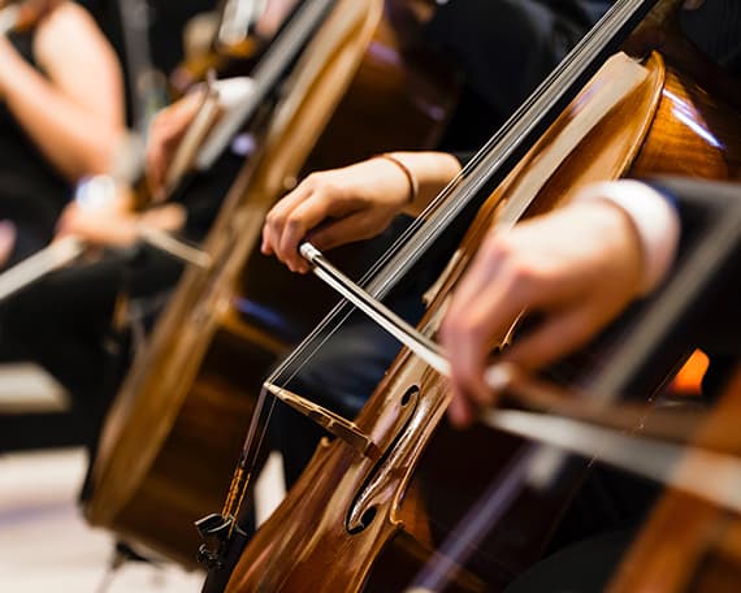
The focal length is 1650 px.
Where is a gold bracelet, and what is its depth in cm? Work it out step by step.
Position in the image: (406, 173)
Opposite edges: (388, 152), (417, 194)
Span in pixels = sqrt((417 - 388)^2 + (194 - 152)^2) = 51 px
Physical span: about 4.9 cm
Distance from the camera = focal length * physical span / span in pixels = 1650 * 4.9 / 51 = 158.5 cm
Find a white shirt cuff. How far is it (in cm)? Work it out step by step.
Position in the image: (645, 224)
Opposite edges: (616, 181), (670, 267)
Span in pixels = sqrt((670 - 616)^2 + (267 - 181)^2) = 102 px
Physical span: about 6.9 cm
Distance from the camera = focal length * physical span / span in pixels = 1650 * 6.9 / 102 = 111.6 cm
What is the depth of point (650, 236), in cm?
112.0
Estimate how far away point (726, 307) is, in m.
1.198
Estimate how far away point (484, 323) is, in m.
1.104
